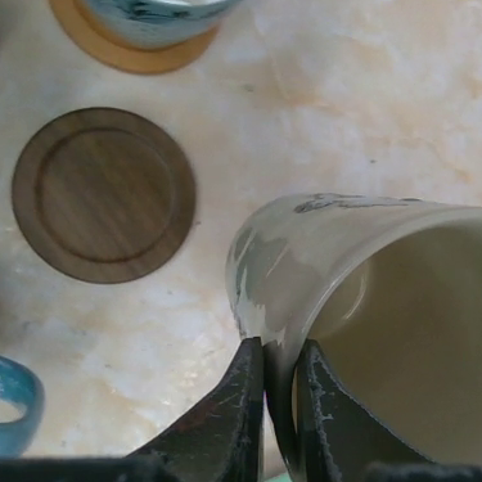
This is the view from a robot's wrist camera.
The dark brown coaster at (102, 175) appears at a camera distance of 284 mm.
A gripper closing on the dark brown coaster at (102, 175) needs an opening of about 89 mm.
